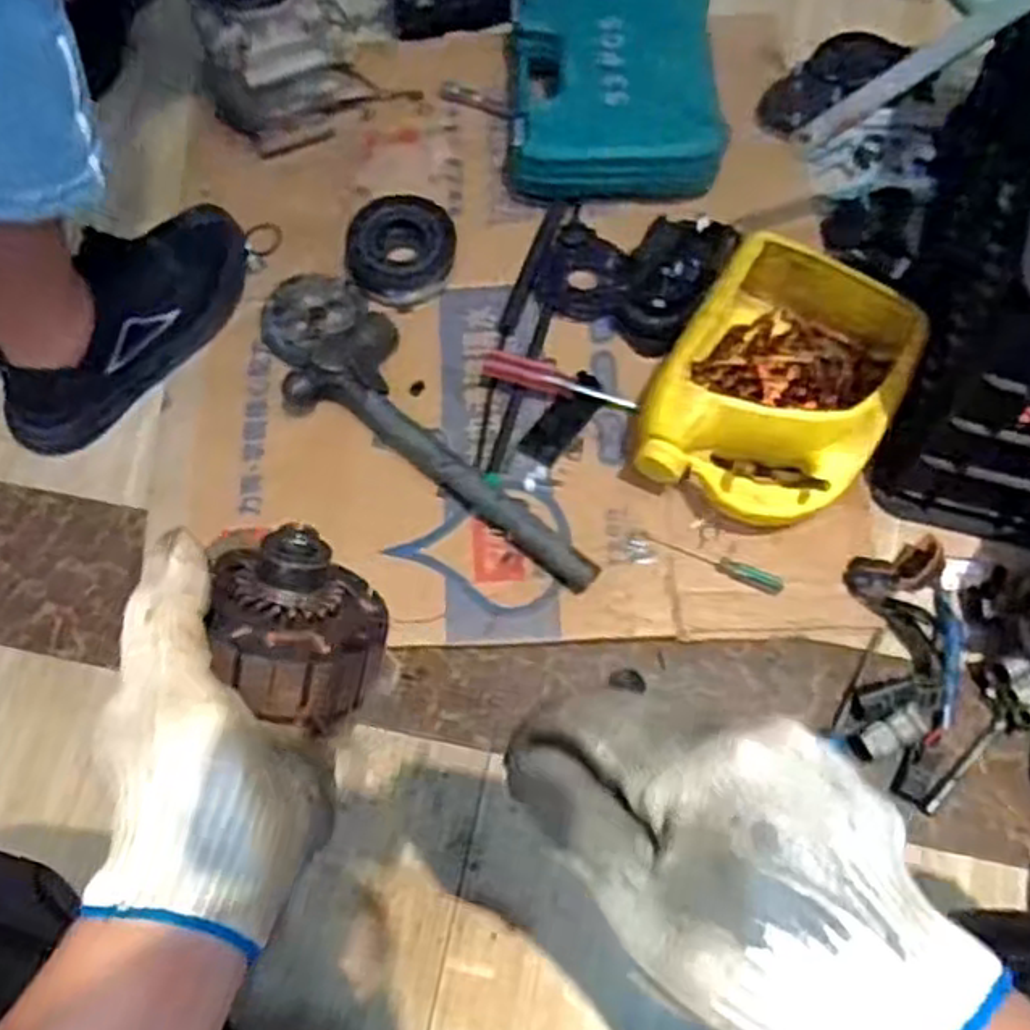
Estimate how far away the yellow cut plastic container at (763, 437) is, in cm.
81.4
